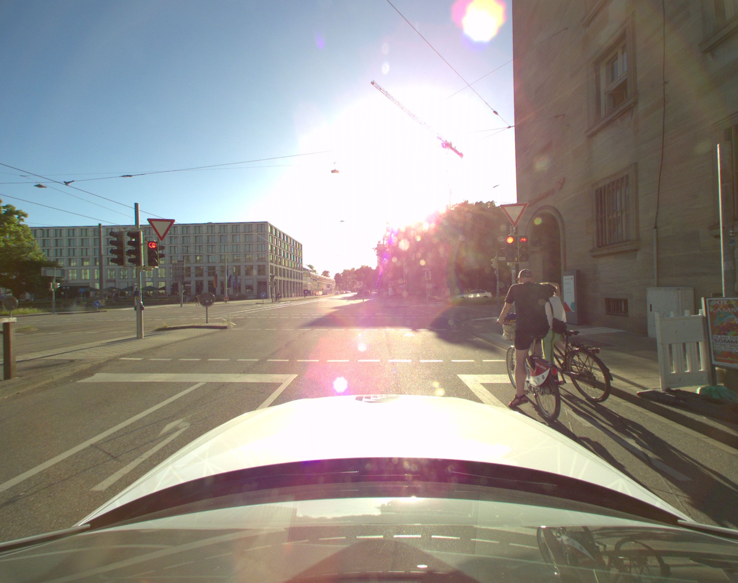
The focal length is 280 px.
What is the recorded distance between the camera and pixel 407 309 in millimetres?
21574

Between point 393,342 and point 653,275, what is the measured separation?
7.23m

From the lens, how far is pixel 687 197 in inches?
260

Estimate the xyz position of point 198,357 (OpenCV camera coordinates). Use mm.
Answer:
(-4203, 1614, 6617)

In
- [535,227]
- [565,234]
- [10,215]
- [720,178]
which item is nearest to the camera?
[720,178]

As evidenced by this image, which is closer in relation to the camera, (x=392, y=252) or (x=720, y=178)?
(x=720, y=178)

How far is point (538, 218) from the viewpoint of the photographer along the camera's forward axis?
12879mm

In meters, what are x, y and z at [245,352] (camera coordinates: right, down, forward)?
(-3.33, 1.59, 7.13)

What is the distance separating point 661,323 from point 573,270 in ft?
23.7

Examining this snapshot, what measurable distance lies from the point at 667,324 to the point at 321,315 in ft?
51.9

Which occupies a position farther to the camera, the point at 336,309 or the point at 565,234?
the point at 336,309

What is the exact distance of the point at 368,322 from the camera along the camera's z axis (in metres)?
13.9

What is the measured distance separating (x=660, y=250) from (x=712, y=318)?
16.3ft

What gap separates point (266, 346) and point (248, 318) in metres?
9.69

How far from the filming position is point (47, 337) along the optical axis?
1062 cm

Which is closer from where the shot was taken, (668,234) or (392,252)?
(668,234)

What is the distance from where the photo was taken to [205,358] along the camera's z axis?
6.61 m

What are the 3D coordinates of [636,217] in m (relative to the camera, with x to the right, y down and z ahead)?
(7.45, -2.03, 7.85)

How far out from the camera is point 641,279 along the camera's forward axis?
777cm

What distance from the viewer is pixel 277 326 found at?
12244mm

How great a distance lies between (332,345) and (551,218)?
12640 millimetres

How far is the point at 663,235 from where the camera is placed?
7.14m

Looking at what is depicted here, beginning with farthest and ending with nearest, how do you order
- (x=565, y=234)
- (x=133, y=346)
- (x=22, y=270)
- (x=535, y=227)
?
1. (x=22, y=270)
2. (x=535, y=227)
3. (x=565, y=234)
4. (x=133, y=346)
